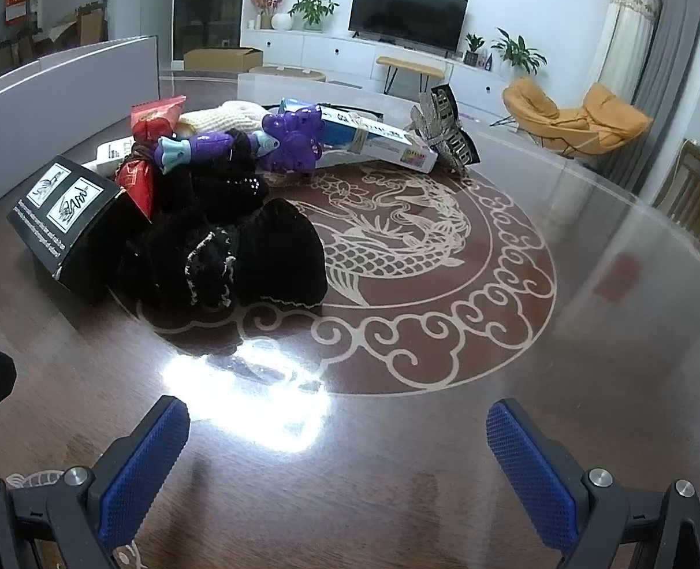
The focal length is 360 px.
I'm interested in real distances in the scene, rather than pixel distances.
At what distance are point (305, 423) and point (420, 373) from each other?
0.170 feet

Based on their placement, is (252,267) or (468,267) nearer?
(252,267)

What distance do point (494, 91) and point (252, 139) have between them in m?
3.014

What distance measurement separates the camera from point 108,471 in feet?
0.187

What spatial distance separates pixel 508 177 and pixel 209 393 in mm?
332

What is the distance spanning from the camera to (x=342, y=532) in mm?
92

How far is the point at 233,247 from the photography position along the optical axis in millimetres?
137

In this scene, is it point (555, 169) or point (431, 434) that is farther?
point (555, 169)

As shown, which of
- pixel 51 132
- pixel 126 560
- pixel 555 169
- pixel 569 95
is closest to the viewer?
pixel 126 560

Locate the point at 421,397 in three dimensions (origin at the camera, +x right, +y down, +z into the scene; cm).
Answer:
(2.8, 4.4, 13.4)

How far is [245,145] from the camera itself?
0.194 m

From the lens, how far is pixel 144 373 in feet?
0.390

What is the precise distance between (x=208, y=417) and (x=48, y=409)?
0.232 ft

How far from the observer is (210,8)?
8.274 ft

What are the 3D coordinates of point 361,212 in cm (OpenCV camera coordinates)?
(0.7, -4.6, 22.2)

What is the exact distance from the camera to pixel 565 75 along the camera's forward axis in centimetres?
223.5

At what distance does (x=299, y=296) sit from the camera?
152mm

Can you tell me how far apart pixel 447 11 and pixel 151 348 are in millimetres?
3188

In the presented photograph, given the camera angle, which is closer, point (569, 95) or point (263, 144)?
point (263, 144)

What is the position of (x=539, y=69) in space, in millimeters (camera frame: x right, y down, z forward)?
(1620, -1819, 2293)

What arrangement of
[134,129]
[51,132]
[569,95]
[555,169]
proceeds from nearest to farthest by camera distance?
[134,129]
[51,132]
[555,169]
[569,95]

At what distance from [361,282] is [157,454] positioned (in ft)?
0.405

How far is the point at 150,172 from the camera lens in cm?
17.4
